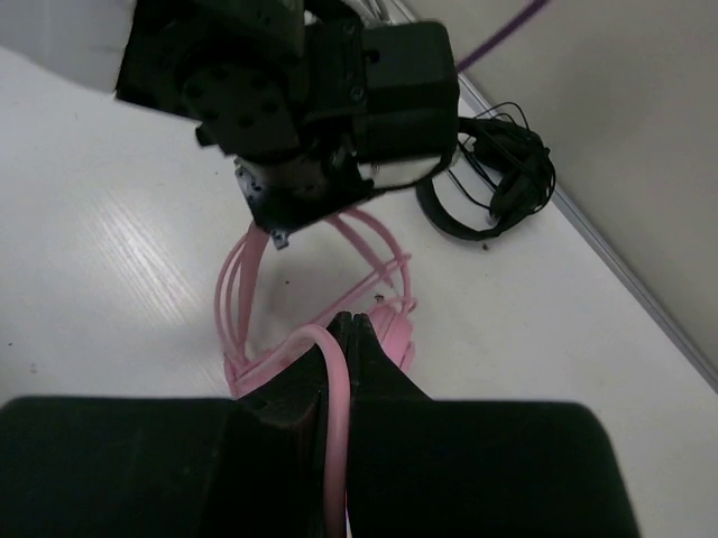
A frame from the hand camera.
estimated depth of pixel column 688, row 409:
0.586 m
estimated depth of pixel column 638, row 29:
0.480 m
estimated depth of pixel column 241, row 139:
0.182 m
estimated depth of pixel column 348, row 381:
0.087 m
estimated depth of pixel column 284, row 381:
0.087 m
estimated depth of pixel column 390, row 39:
0.200 m
